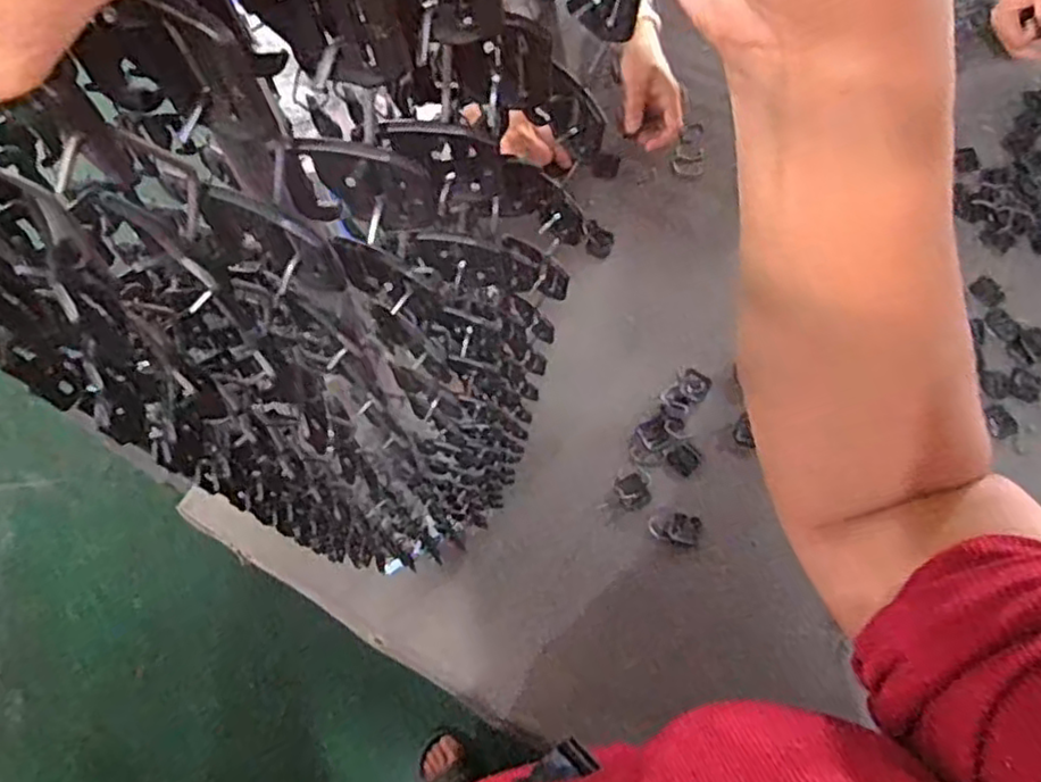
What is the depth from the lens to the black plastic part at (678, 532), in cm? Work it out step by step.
Edges: (648, 521), (700, 535)
Real span across the line of sight ≈ 5.6 cm
Span in pixels = sqrt((700 - 648)^2 + (535 - 521)^2) = 54 px
Focal length ≈ 760 px
Depth = focal length * real span / span in pixels = 760 * 5.6 / 54 = 78.8 cm
